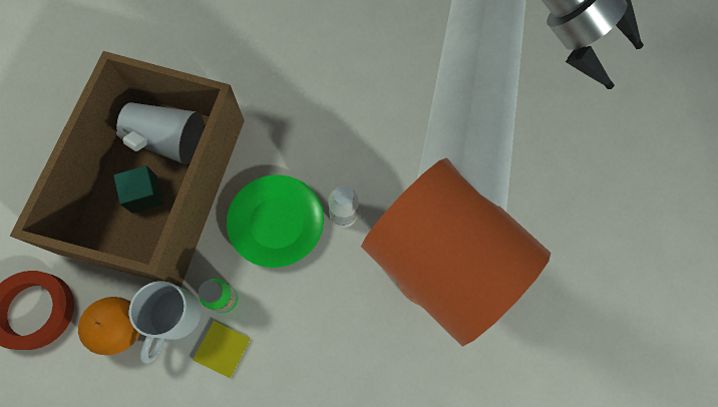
> Work out how far point [120, 334] is from the camera's viewpoint.
(a) 1.479 m
(b) 0.715 m
b
> 2 m: is the tile @ [222, 349] farther than that from the camera?
(a) No
(b) Yes
a
> What distance separates point [96, 140] from the camera?
(a) 0.524 m
(b) 1.256 m
(c) 0.338 m
(d) 0.811 m
d
> Work out how far the cup @ [163, 129] is from the camera's viewpoint.
(a) 0.788 m
(b) 0.370 m
a
> In this picture, how far from the camera is the bottle @ [218, 296]?
(a) 0.710 m
(b) 0.396 m
(c) 1.271 m
a
> Estimate depth: point [194, 38].
(a) 0.319 m
(b) 0.546 m
(c) 1.602 m
(d) 0.936 m
d
> Taking depth into account, what's the distance between the plug @ [133, 139] and point [96, 140]?
(a) 0.152 m
(b) 0.078 m
b
> Distance of the cup @ [163, 129] relative to the bottle @ [218, 296]?
(a) 0.274 m
(b) 0.434 m
a
